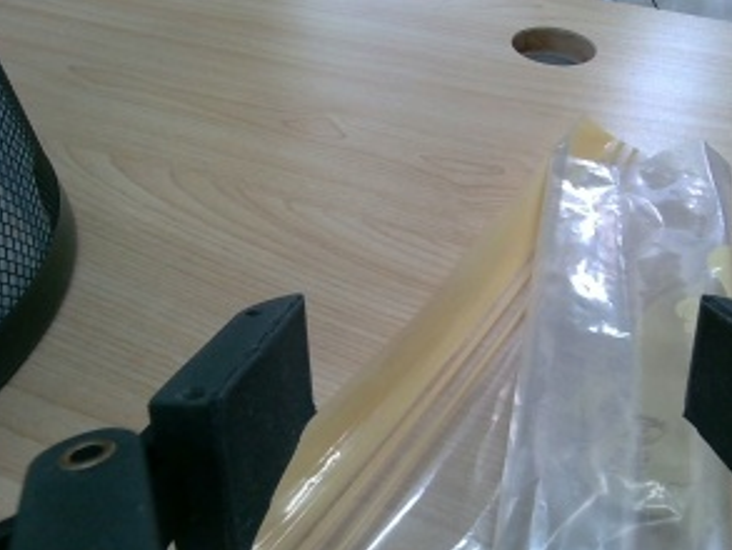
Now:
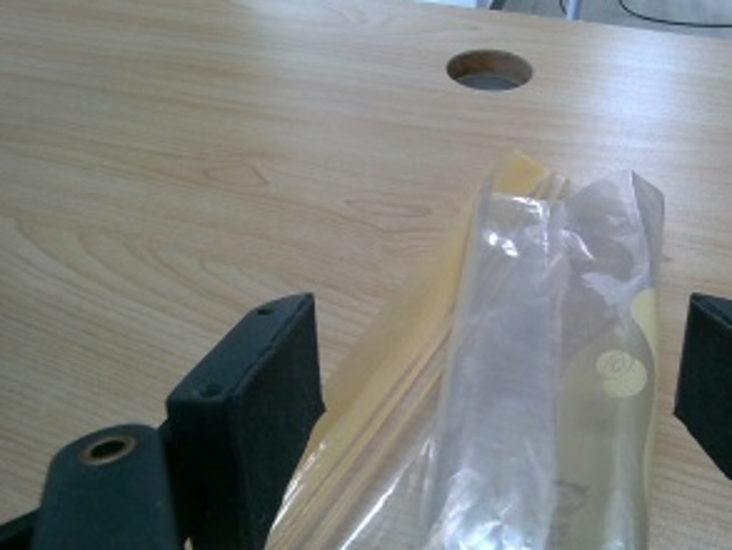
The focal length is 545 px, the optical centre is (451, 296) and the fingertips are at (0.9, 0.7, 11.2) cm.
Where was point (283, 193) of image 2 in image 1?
[361, 146]
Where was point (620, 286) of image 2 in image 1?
[693, 248]
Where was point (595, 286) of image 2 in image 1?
[667, 247]
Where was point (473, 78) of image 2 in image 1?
[534, 55]
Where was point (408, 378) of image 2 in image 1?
[491, 318]
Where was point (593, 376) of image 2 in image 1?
[672, 320]
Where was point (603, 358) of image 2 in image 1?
[682, 304]
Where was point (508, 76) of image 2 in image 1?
[567, 54]
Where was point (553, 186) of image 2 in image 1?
[621, 154]
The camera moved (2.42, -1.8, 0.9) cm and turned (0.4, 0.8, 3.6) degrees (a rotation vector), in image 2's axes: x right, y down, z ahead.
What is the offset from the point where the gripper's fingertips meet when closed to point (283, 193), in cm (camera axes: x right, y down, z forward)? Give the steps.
Same point in image 1: (361, 146)
Lens distortion: small
Corrected for the turn = (361, 146) rotated by (-0.4, -0.8, -3.6) degrees = (344, 156)
Parallax in x = 344 − 283 = 61 px
Pixels from centre = 344 − 451 = -107 px
Depth = (focal length × move right − pixels from centre × move ahead) / parallax = (545 × 2.42 − (-107) × 0.9) / 61 = (1318.9 − (-96.3)) / 61 = 1415.2 / 61 = 23.2 cm
Right of the camera = (x − centre x) × depth / focal length = (283 − 451) × 23.2 / 545 = -7.2 cm
Down from the camera = (y − centre y) × depth / focal length = (193 − 296) × 23.2 / 545 = -4.4 cm
Offset = (right, down, depth) − fingertips = (-7.2, -4.4, 23.2) − (0.9, 0.7, 11.2) = (-8.1, -5.1, 12.0) cm
If I closed now, would that point be between the fingertips? no
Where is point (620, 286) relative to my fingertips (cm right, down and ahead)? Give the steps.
Same point in image 1: (693, 248)
Lens distortion: small
Corrected for the turn = (693, 248) rotated by (-0.4, -0.8, -3.6) degrees = (680, 237)
Parallax in x = 680 − 620 = 60 px
Pixels from centre = 680 − 451 = 229 px
Depth = (focal length × move right − pixels from centre × move ahead) / parallax = (545 × 2.42 − 229 × 0.9) / 60 = (1318.9 − 206.1) / 60 = 1112.8 / 60 = 18.5 cm
Right of the camera = (x − centre x) × depth / focal length = (620 − 451) × 18.5 / 545 = 5.7 cm
Down from the camera = (y − centre y) × depth / focal length = (286 − 296) × 18.5 / 545 = -0.3 cm
Offset = (right, down, depth) − fingertips = (5.7, -0.3, 18.5) − (0.9, 0.7, 11.2) = (4.8, -1.0, 7.3) cm
If I closed now, would that point be between the fingertips? no
